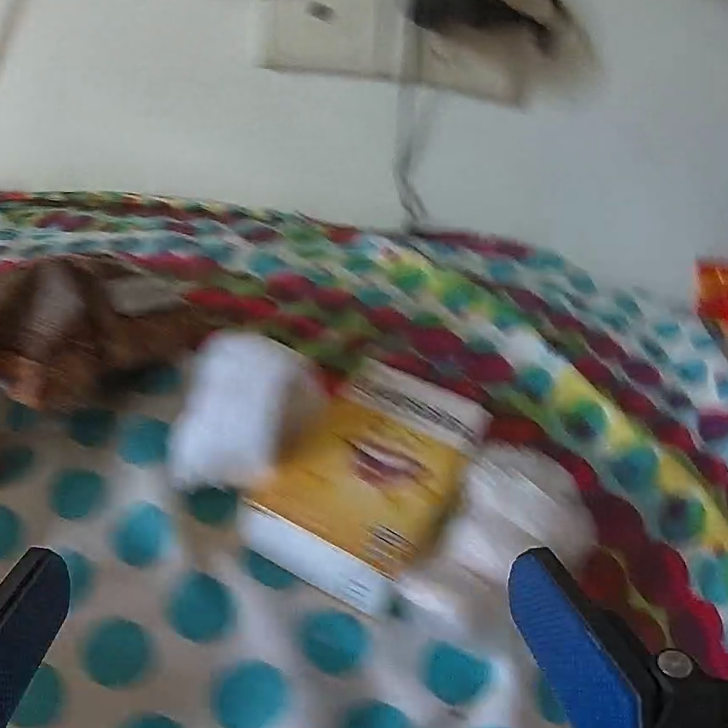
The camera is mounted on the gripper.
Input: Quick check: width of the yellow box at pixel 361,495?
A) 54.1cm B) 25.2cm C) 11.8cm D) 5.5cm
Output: D)
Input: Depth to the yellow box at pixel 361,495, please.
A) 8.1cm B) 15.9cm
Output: B)
